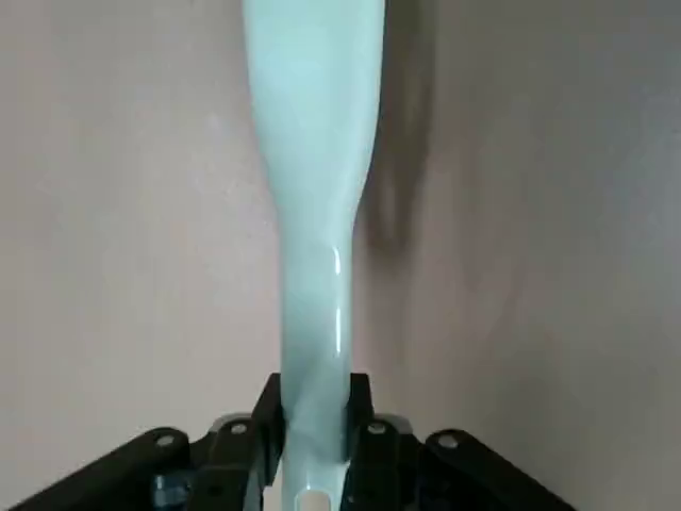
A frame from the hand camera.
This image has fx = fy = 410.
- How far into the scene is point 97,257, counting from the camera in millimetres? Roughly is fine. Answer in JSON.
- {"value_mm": 255}
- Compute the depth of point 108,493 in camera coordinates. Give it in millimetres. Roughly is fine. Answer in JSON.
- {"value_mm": 85}
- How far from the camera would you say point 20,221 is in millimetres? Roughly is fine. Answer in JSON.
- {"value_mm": 247}
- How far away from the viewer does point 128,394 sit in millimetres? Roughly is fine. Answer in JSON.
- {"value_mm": 303}
